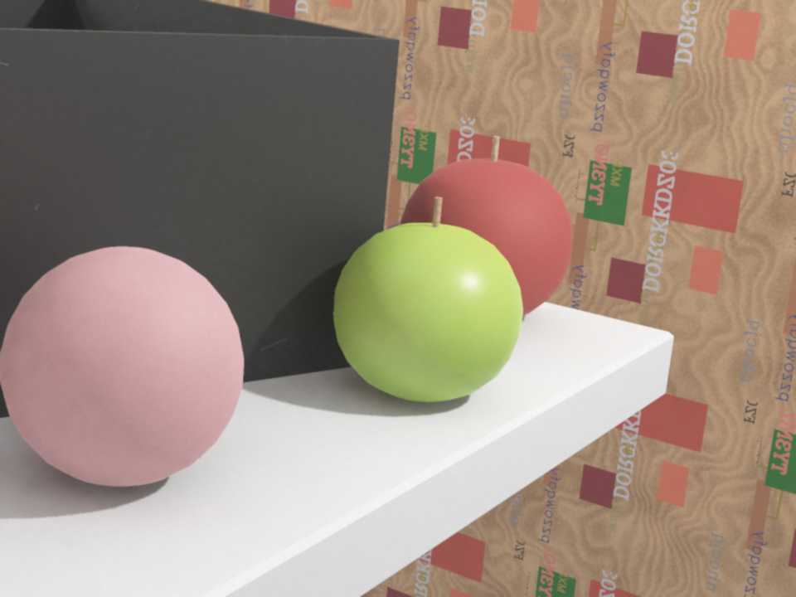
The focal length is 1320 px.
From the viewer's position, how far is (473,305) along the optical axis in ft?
1.41

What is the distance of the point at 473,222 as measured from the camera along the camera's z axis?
0.52 meters

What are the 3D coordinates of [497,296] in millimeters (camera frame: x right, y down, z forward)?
(33, -1, 438)

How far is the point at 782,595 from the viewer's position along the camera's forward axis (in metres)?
0.94

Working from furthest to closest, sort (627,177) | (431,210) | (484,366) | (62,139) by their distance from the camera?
(627,177) > (431,210) > (484,366) > (62,139)

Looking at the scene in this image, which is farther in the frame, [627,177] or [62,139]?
[627,177]

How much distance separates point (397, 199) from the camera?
1.05 meters

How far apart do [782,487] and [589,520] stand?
15.5cm

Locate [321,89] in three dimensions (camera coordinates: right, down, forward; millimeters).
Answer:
(-26, -71, 449)

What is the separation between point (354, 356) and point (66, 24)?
0.34 m

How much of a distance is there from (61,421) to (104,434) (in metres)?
0.01

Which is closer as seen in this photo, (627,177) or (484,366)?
(484,366)

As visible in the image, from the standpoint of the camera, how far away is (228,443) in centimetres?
41.0

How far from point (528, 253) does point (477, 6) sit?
0.49 meters

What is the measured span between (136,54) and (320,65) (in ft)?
0.22

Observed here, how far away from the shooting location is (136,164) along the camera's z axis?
41.7 centimetres

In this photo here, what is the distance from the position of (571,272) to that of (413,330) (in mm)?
566

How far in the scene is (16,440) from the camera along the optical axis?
398 millimetres

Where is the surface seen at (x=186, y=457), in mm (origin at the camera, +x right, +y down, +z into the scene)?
(-57, 43, 358)

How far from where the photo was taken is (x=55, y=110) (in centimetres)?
39.7

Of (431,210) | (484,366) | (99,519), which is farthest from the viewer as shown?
(431,210)

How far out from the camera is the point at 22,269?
1.328 ft

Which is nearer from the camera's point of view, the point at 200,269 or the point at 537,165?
the point at 200,269
